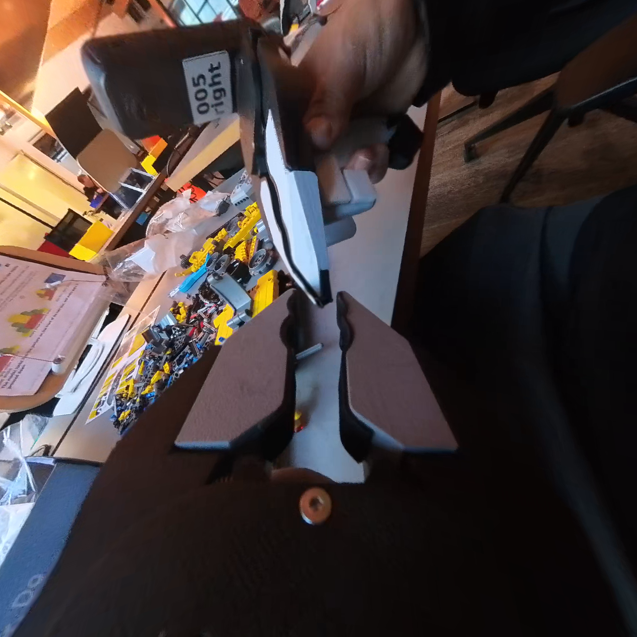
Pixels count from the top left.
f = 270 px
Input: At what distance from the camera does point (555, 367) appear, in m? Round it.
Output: Approximately 0.18 meters.
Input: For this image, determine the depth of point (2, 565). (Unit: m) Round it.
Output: Maybe 0.21 meters.
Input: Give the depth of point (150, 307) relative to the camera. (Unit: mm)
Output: It's roughly 553 millimeters from the lens.
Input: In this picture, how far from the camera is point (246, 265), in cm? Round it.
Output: 35 centimeters, roughly.
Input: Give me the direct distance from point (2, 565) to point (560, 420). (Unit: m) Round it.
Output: Around 0.43 meters.
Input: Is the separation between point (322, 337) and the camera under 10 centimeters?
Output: No
